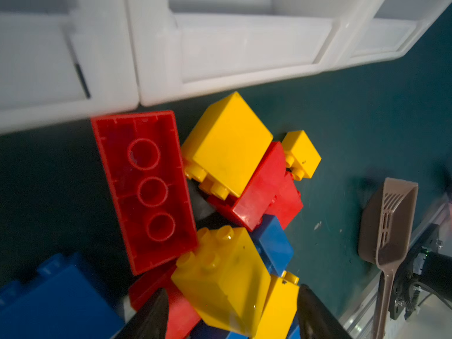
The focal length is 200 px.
If the aim is to nudge the yellow brick at (302, 155) so it ends up further from the yellow lego at (226, 143), should the gripper contact the yellow brick at (302, 155) on its left or right side from the camera's perspective?
=> left
Once the picture is given a quarter turn to the left, is the yellow brick at (302, 155) positioned higher or lower than the yellow lego at (226, 143)?
=> higher
Suppose a haze effect is added that grows stronger toward the top of the picture; which of the yellow lego at (226, 143) or the blue brick at (269, 238) looks hazier?
=> the yellow lego
